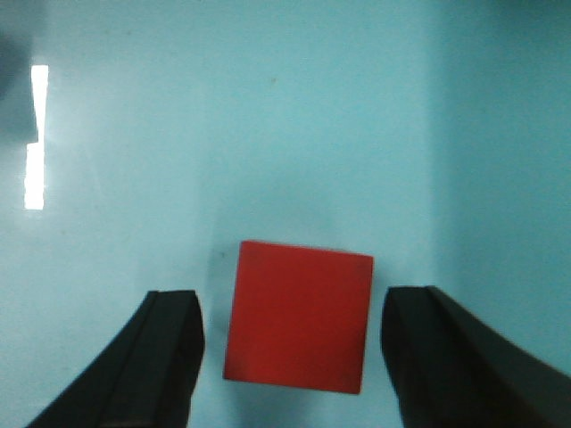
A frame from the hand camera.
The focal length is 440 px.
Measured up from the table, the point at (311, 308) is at 3.3 cm.
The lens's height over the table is 15.8 cm.
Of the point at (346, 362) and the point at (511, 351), the point at (346, 362) is lower.
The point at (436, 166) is 0.0 cm above the table.
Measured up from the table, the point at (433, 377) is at 7.4 cm.
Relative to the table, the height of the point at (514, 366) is 8.2 cm.
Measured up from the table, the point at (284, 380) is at 3.4 cm.
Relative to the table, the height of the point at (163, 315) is 5.6 cm.
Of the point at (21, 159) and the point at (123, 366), the point at (123, 366) is higher.
